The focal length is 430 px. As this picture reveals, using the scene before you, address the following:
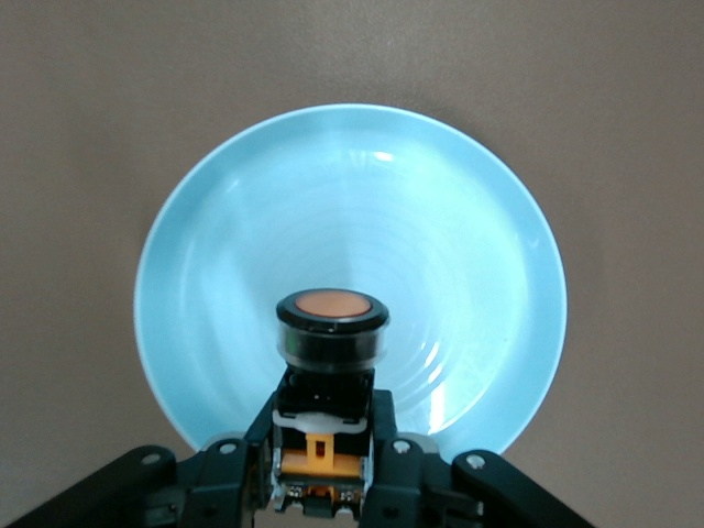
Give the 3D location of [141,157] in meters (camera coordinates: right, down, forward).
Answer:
(-0.093, -0.048, 0.185)

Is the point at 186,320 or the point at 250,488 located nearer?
the point at 250,488

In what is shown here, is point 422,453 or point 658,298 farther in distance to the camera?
point 658,298

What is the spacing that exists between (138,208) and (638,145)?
8.87 inches

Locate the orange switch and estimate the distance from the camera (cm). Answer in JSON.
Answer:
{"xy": [329, 331], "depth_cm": 11.7}

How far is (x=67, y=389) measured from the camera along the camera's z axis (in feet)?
0.683

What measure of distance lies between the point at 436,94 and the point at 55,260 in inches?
7.34

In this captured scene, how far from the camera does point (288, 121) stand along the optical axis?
0.169 metres

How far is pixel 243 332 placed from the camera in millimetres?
201

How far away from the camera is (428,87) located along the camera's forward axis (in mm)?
181

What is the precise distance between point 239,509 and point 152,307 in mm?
122

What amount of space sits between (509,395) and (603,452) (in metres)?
0.073

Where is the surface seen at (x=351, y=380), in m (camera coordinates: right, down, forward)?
(-0.001, 0.033, 0.127)

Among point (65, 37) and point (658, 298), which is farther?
point (658, 298)

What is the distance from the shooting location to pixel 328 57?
0.177 meters

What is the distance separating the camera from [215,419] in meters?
0.204

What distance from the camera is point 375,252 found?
19.4 centimetres

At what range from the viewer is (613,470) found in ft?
0.744
